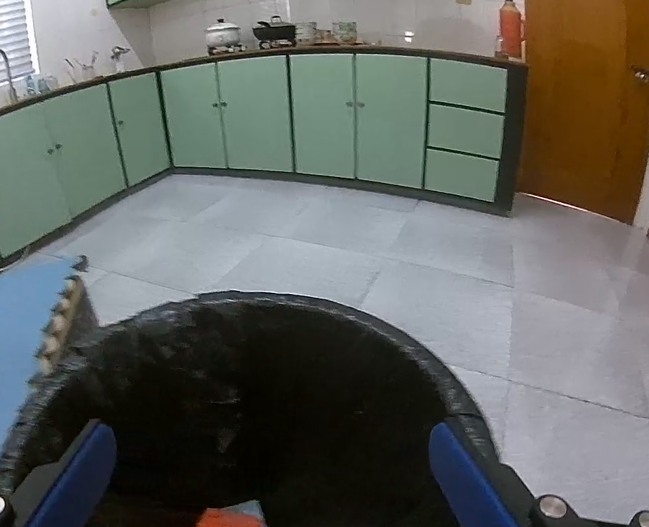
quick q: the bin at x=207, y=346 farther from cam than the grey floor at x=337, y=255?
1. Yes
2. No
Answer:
2.
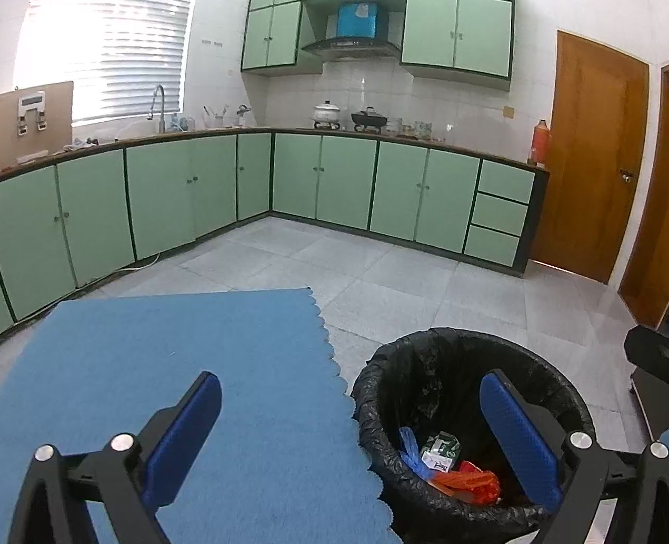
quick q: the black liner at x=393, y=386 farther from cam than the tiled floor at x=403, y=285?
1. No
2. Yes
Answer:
1.
